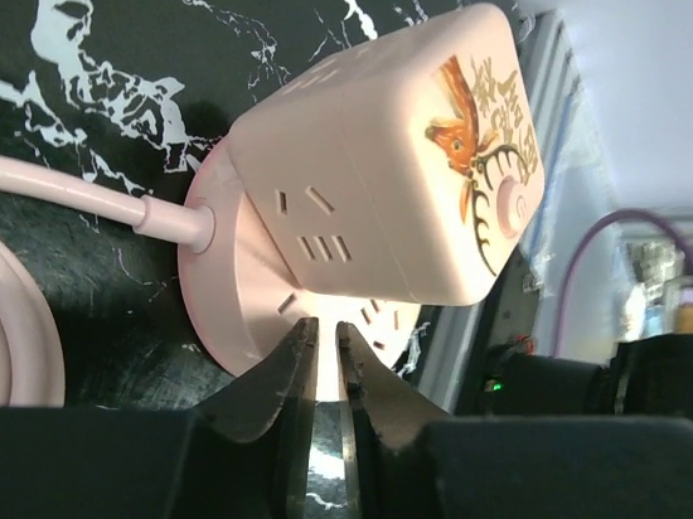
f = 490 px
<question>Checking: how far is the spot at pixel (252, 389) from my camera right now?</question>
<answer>About 90 mm.</answer>
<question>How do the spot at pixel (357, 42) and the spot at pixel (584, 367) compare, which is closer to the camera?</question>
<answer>The spot at pixel (357, 42).</answer>
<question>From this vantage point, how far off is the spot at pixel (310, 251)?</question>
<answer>About 130 mm.</answer>
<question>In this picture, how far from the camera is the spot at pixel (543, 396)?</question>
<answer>About 272 mm.</answer>
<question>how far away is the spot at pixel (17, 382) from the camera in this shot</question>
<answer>About 108 mm.</answer>
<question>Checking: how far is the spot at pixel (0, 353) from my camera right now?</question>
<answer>About 107 mm.</answer>
